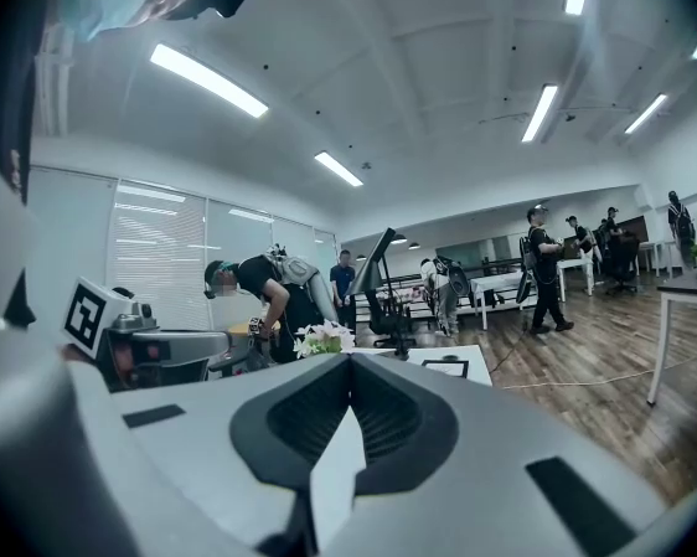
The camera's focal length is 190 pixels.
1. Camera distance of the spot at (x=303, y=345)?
61.8 centimetres
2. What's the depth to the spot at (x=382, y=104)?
224.3 centimetres
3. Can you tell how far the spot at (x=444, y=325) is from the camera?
262.3 centimetres
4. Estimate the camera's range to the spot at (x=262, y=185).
292.7 centimetres
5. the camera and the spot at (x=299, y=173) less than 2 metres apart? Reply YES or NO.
NO
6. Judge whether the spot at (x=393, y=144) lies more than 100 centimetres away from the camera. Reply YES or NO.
YES
